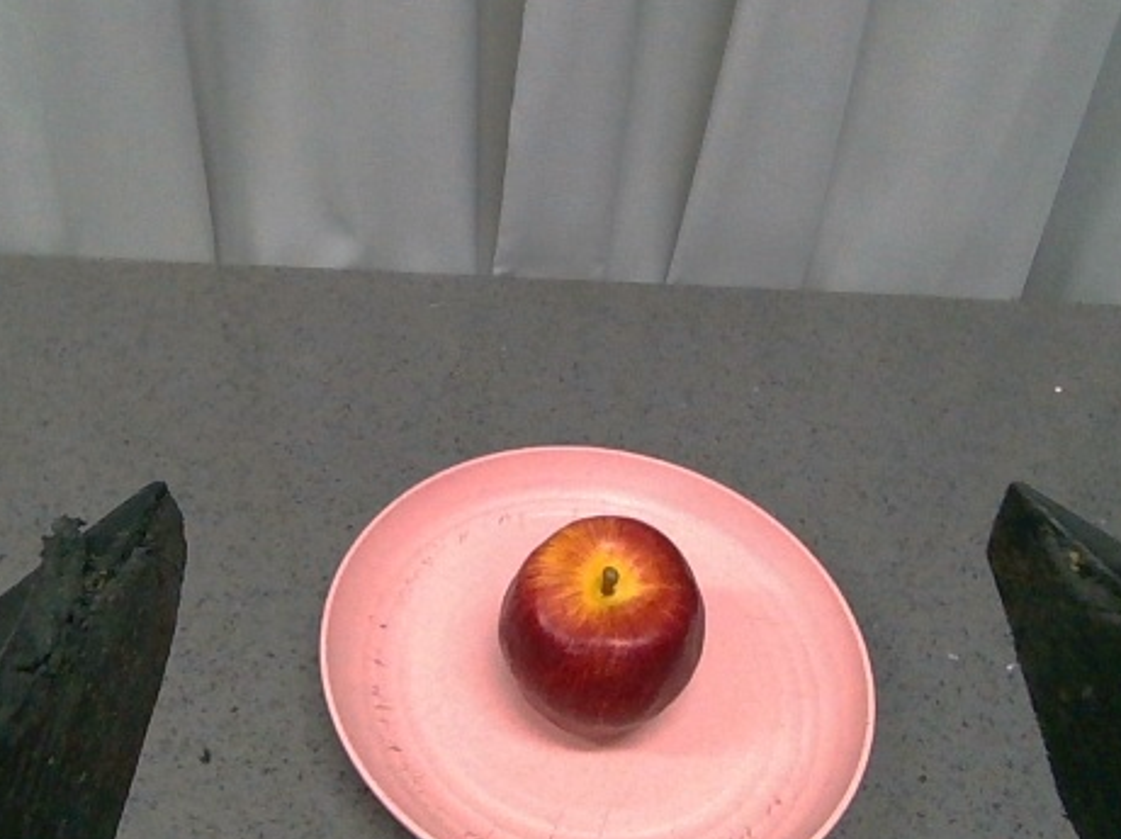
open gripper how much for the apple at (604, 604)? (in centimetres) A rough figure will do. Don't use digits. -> eight centimetres
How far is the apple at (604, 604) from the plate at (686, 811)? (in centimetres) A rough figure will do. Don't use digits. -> nine centimetres
